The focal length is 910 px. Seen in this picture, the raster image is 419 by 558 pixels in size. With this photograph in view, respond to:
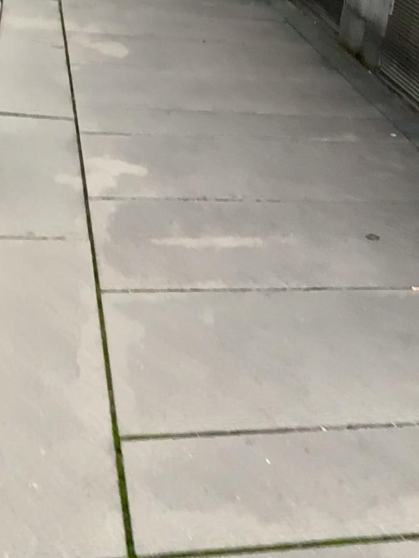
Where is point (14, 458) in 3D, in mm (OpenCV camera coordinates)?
(-453, 417, 2200)

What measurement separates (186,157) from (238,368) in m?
1.65

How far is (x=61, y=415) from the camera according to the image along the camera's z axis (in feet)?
7.75

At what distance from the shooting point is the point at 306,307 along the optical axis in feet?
9.67

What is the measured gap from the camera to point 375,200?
3.83m

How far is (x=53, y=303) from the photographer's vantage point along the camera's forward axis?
2834mm

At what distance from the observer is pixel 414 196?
3921mm

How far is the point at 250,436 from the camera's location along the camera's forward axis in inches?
92.8

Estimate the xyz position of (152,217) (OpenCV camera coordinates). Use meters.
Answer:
(-0.22, -0.23, 3.46)

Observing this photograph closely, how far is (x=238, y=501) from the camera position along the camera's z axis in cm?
214

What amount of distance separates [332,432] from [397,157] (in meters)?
2.28

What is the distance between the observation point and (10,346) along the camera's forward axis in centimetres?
261

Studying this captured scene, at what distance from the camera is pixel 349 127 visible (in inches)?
186

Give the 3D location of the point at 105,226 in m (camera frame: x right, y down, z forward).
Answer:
(-0.38, -0.19, 3.35)
